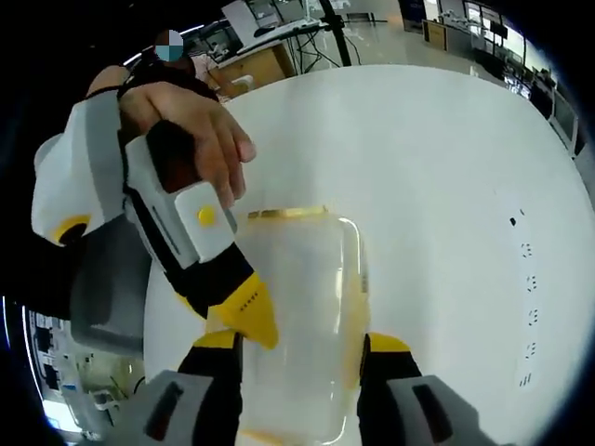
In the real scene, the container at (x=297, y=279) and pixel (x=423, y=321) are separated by 13.7 centimetres, point to point.
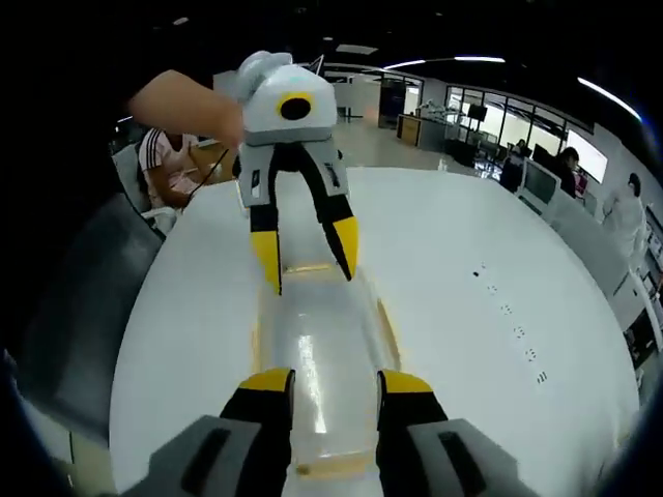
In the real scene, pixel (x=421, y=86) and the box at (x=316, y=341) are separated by 706.6 centimetres, point to point.
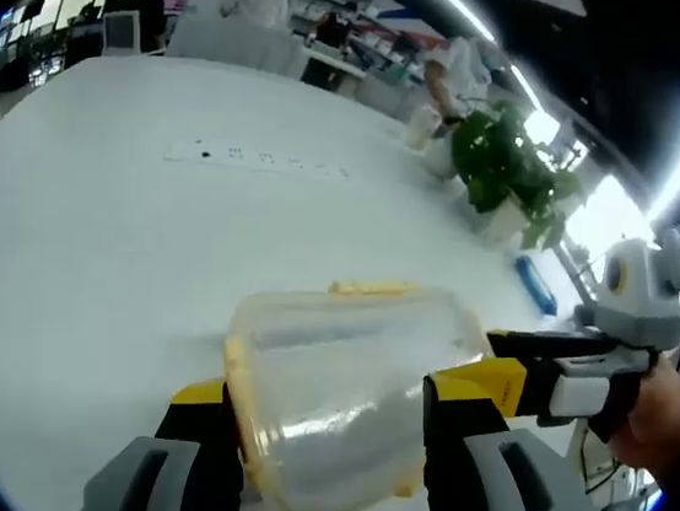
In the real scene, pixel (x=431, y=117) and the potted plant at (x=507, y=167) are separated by 34.2 centimetres, point to point.
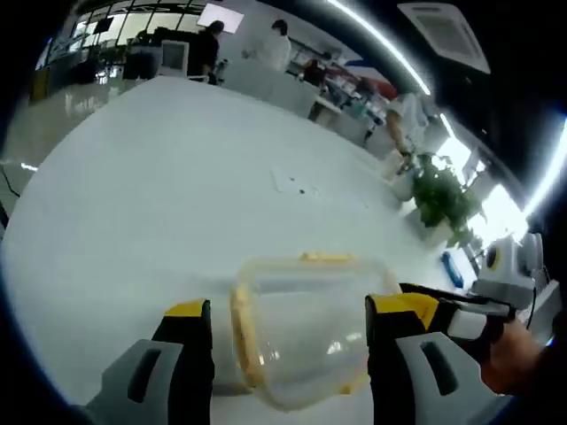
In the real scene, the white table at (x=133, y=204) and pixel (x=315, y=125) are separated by 85.4 centimetres, point to point.
